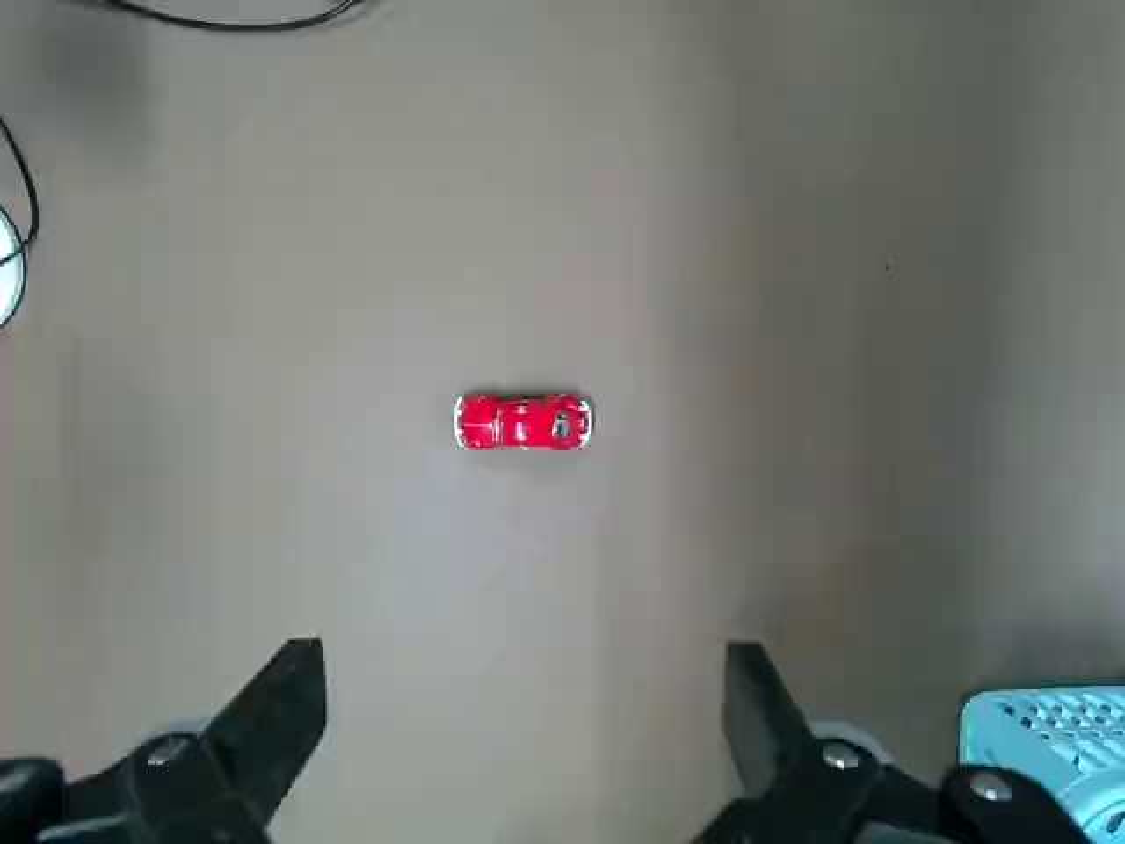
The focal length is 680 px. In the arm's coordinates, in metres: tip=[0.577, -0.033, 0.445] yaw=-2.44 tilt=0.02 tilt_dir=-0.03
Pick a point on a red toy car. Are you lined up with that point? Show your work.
Red toy car: pixel (556, 422)
Where the gripper would land: (572, 435)
Gap right in the image ≈ -0.013 m
Gap up in the image ≈ 0.011 m
Image right, in the arm's axes = (cos(yaw), sin(yaw)) = (cos(-2.44), sin(-2.44)) = (-0.764, -0.645)
Image up, in the arm's axes = (-sin(yaw), cos(yaw)) = (0.645, -0.764)
Move = gap right × image right + gap up × image up = -0.013 × (-0.764, -0.645) + 0.011 × (0.645, -0.764) = (0.017, 0.000) m
Target = tip + move = (0.577, -0.033) + (0.017, 0.000) = (0.594, -0.033) m
Distance to move = √(0.017² + 0.000²) = 0.017 m
Lined up (within 0.02 m)? 0.017 < 0.02, so yes
